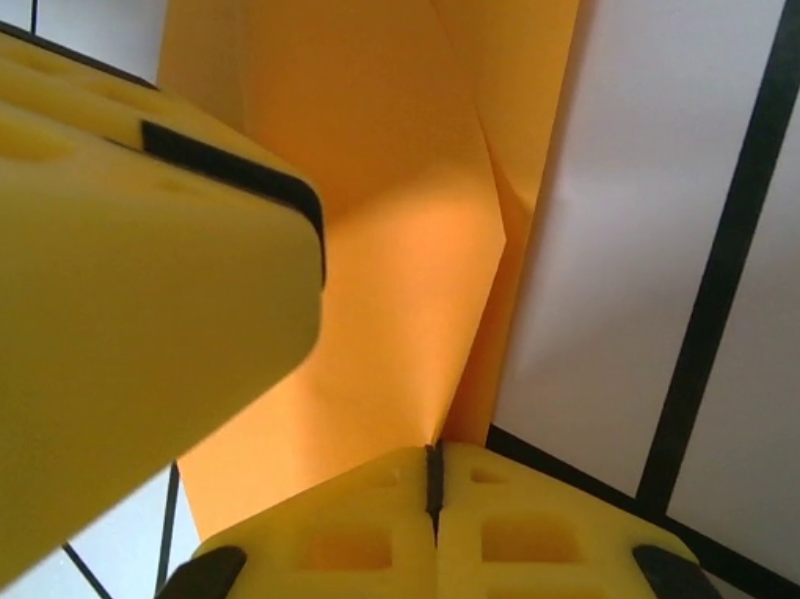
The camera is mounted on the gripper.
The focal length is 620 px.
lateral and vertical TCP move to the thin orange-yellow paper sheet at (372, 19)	left 1 cm / up 6 cm
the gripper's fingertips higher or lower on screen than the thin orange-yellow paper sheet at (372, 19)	lower
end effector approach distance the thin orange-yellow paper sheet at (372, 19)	3 cm
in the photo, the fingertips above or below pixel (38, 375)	below
